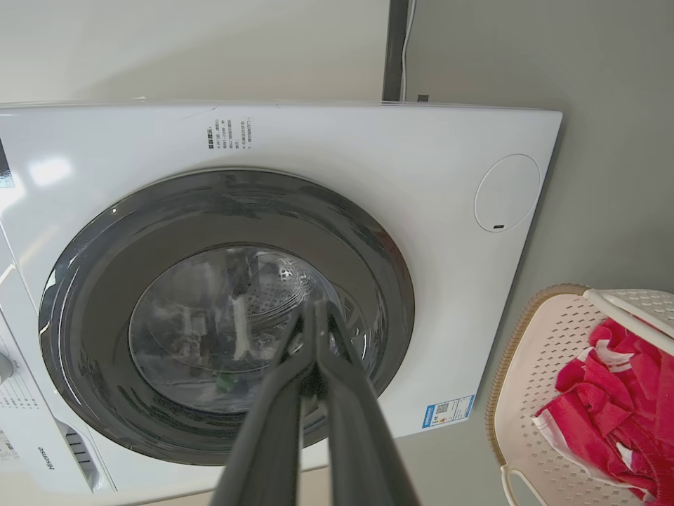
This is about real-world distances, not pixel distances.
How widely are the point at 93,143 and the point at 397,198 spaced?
1.100ft

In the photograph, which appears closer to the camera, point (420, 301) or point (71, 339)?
point (71, 339)

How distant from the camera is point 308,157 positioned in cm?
39.6

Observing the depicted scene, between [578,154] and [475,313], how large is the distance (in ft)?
0.860

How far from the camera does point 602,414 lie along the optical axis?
41.0cm

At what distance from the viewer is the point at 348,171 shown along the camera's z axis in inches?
16.53

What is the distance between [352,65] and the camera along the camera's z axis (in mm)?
804

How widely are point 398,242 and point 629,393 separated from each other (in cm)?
31.4

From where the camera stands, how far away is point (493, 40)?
603 mm

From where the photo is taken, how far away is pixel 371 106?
403 mm

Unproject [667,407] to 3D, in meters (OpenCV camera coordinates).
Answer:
(0.308, 0.143, 0.319)

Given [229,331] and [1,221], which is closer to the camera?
[1,221]

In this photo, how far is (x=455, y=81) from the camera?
0.716 meters

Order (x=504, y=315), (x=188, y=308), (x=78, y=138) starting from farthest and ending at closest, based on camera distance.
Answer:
(x=504, y=315) > (x=188, y=308) > (x=78, y=138)

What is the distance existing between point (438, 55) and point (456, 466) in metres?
0.929

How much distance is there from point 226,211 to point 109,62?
56.2cm

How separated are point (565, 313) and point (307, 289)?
30.6 centimetres

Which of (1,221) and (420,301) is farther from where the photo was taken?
(420,301)

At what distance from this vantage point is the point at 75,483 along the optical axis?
51.8 cm

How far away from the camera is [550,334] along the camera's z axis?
424mm

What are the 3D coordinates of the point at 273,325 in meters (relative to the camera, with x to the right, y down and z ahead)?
(-0.097, 0.109, 0.512)

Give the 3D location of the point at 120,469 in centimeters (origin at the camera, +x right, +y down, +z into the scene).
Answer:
(-36.8, 36.7, 52.7)

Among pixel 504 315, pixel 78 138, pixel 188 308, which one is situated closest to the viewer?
pixel 78 138
